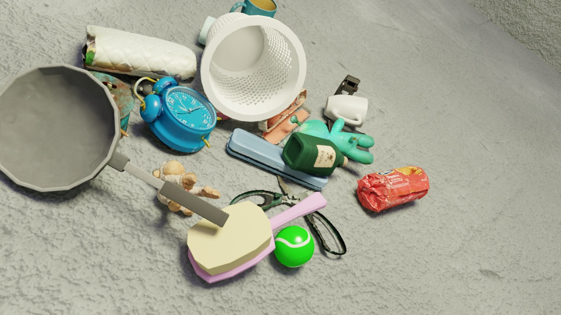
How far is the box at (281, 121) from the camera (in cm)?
87.0
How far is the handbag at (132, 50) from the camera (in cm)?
75.3
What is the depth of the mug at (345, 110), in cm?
93.6
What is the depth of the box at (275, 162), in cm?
78.4
